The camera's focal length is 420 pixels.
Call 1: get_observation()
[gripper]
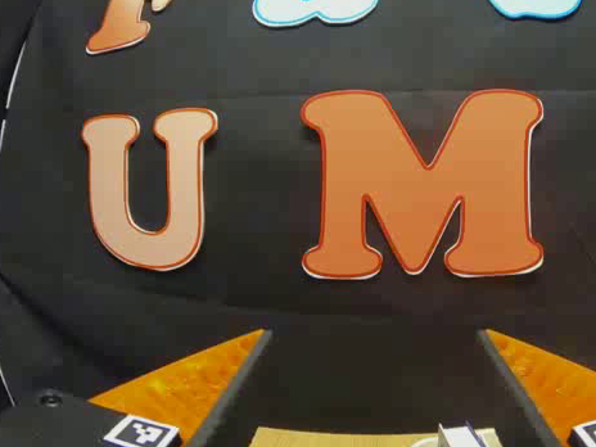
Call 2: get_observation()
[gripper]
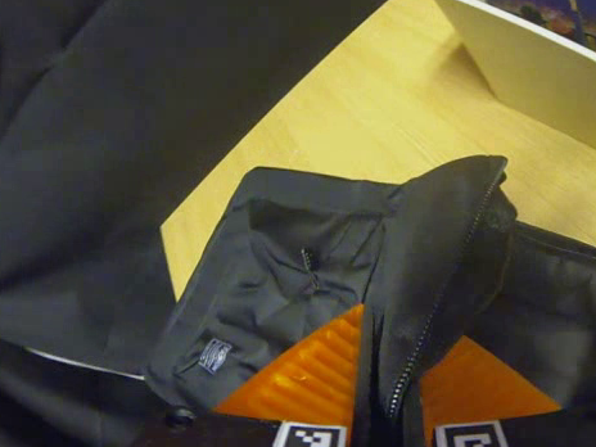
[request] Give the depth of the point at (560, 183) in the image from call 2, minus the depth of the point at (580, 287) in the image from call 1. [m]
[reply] -0.255 meters.
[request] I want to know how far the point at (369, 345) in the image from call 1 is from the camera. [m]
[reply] Approximately 0.687 meters.
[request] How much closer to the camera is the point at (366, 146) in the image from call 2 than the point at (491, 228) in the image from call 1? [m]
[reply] 0.087 meters.
